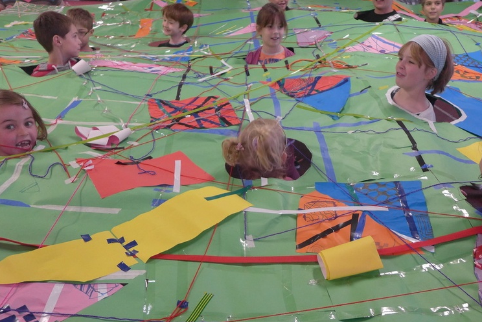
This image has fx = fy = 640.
**Question:** Say the depth of the orange paper shape located at (140, 173). In m, please.
**Answer:** 1.86 meters.

**Question:** Report the depth value at the blue paper shape located at (387, 195). In m, please.
**Answer:** 1.78 meters.

**Question:** What would the yellow paper roll located at (350, 259) measure tip to tip in m?
**Answer:** 0.14 meters.

